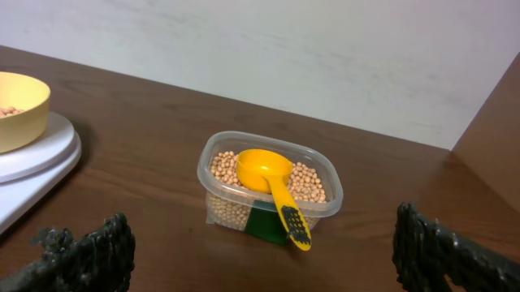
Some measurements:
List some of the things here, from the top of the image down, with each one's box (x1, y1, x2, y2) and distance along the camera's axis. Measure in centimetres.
yellow bowl: [0, 72, 50, 153]; 30.2 cm
white kitchen scale: [0, 112, 81, 234]; 25.6 cm
clear plastic container: [197, 131, 344, 231]; 26.7 cm
yellow measuring scoop: [237, 149, 311, 251]; 31.8 cm

